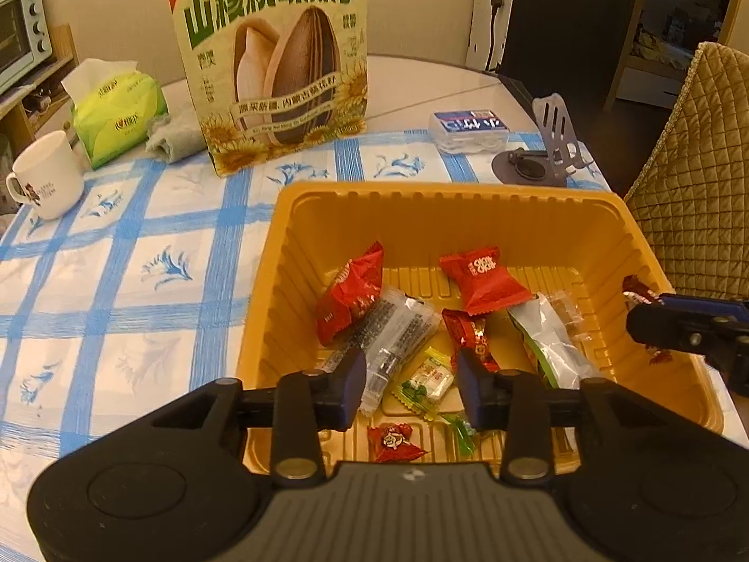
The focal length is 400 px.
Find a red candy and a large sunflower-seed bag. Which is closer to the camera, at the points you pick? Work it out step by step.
Red candy: at (354, 290), depth: about 25.5 cm
Large sunflower-seed bag: at (268, 9), depth: about 29.1 cm
Compare the depths: 25.5 < 29.1
Answer: red candy
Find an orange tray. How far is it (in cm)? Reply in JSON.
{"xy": [571, 241], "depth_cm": 31.3}
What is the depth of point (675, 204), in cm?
66.5
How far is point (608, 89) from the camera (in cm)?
79.3
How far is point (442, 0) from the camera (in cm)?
89.8
